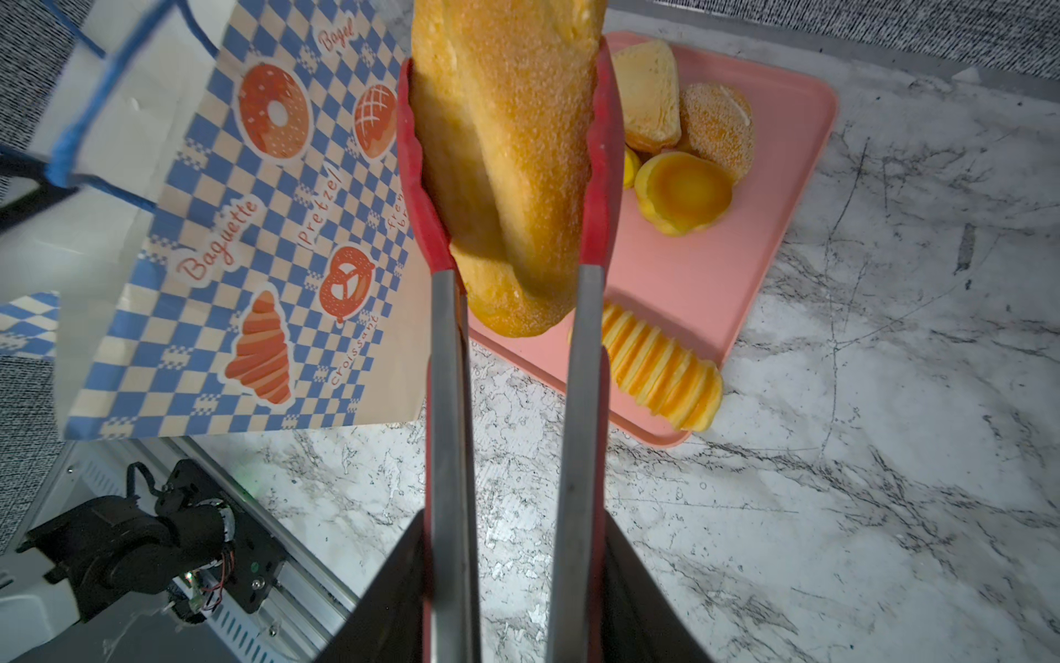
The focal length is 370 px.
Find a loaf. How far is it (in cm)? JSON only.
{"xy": [671, 380], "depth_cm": 31.9}
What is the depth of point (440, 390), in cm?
7.9
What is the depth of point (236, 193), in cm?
20.1
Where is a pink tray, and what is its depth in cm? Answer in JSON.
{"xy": [686, 282], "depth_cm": 37.4}
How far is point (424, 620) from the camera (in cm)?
7.6
